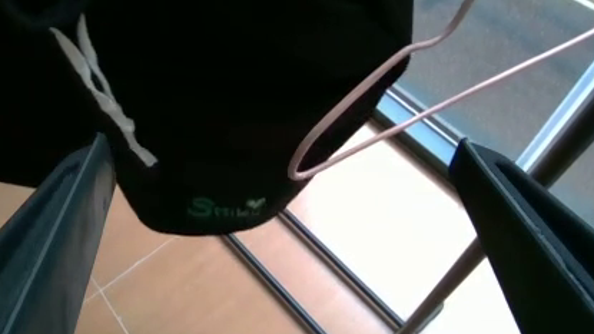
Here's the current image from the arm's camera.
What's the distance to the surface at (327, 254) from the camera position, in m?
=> 1.285 m
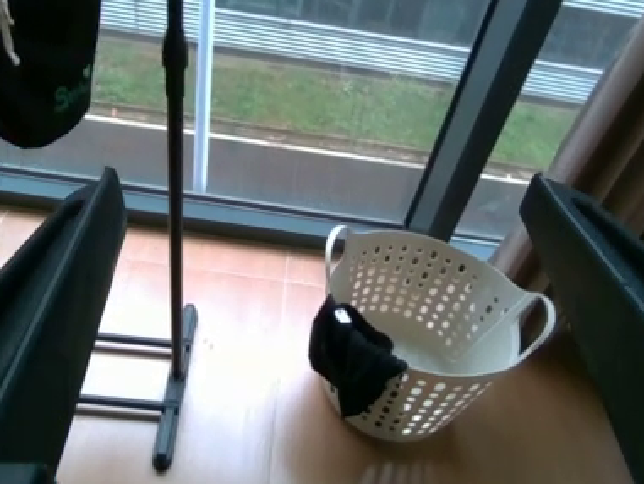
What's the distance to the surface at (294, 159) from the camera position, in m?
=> 1.544 m
